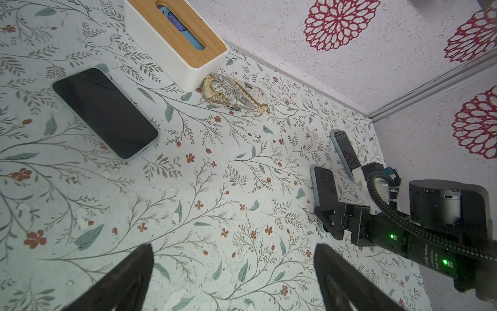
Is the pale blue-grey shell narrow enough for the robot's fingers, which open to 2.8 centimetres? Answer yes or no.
no
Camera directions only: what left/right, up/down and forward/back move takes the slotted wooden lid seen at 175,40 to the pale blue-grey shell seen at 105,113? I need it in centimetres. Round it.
9 centimetres to the left, then 13 centimetres down, then 4 centimetres back
